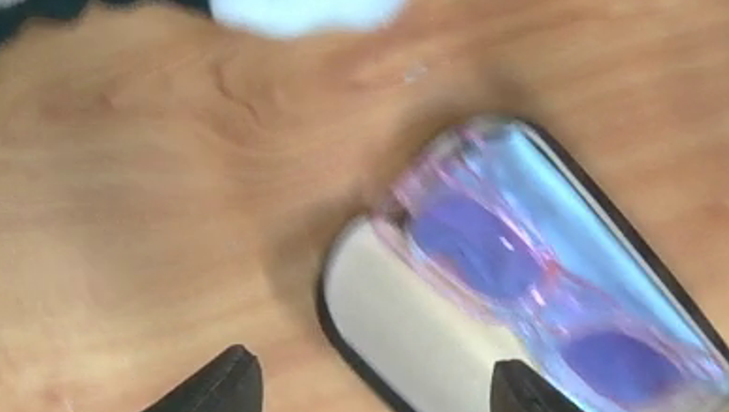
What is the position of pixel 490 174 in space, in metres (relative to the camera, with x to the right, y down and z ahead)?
(0.043, -0.011, 0.278)

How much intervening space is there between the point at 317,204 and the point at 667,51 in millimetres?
152

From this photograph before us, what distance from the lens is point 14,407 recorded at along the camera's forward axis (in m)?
0.292

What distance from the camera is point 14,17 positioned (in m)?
0.214

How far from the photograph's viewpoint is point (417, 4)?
30.6 cm

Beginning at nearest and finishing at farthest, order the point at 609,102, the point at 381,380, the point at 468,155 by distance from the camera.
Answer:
the point at 468,155 → the point at 381,380 → the point at 609,102

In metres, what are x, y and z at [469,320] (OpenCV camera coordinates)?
(0.040, 0.044, 0.305)

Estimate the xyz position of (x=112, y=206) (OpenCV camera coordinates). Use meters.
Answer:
(-0.090, 0.000, 0.291)

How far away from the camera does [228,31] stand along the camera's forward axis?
0.962ft

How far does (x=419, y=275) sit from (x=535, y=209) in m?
0.050

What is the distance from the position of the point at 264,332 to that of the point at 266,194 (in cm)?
5.2

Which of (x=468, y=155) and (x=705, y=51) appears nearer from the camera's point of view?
(x=468, y=155)

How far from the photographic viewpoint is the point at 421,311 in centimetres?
30.3

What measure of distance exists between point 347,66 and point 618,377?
156 millimetres

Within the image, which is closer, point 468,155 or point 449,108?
point 468,155

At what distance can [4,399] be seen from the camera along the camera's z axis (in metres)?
0.291

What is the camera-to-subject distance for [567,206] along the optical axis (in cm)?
27.9

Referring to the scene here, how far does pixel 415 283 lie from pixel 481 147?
5.8 centimetres

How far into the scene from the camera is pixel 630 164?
1.078ft

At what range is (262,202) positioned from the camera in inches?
11.88

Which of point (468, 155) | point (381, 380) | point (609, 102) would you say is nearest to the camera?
point (468, 155)

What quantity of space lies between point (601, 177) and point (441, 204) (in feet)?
0.261
